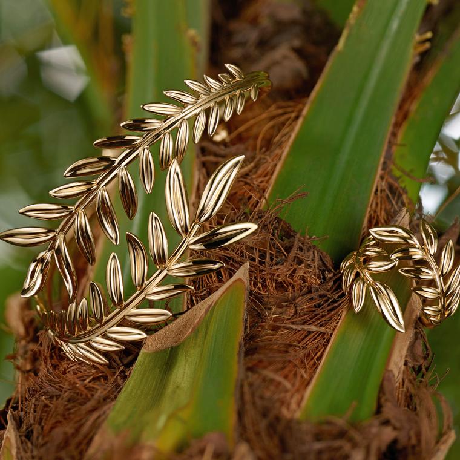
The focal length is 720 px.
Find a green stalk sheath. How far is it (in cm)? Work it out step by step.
Position in the image: (186, 376)
Edges: (97, 451), (246, 266)
Apparent span = √((246 − 97)² + (451 − 266)²) = 238 px
Real span ≈ 5.6 cm
Distance = focal length × real span ÷ apparent span = 720 × 5.6 ÷ 238 = 16.9 cm
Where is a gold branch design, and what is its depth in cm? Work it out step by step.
Position in the image: (106, 319)
Edges: (68, 355), (242, 155)
Apparent span = √((242 − 68)² + (355 − 155)²) = 265 px
Real span ≈ 6.7 cm
Distance = focal length × real span ÷ apparent span = 720 × 6.7 ÷ 265 = 18.2 cm
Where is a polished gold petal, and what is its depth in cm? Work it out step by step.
Position in the image: (177, 200)
Edges: (174, 159), (183, 236)
Apparent span = √((183 − 174)² + (236 − 159)²) = 78 px
Real span ≈ 1.9 cm
Distance = focal length × real span ÷ apparent span = 720 × 1.9 ÷ 78 = 17.5 cm
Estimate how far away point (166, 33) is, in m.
0.236
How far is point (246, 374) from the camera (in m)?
0.167
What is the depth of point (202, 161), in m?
0.225
